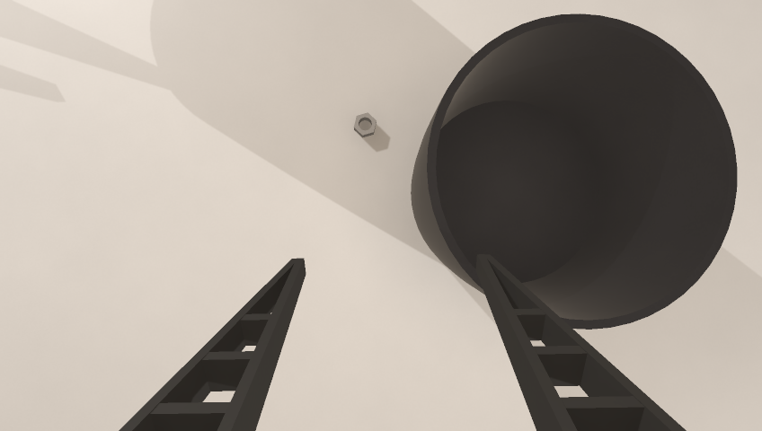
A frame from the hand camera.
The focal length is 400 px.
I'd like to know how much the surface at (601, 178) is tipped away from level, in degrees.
84
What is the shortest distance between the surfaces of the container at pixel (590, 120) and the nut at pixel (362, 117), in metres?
0.02
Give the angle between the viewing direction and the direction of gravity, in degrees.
4
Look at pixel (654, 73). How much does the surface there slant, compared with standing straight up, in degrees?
1
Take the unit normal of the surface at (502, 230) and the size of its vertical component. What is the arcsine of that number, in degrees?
90
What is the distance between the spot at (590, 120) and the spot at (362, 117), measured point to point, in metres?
0.10
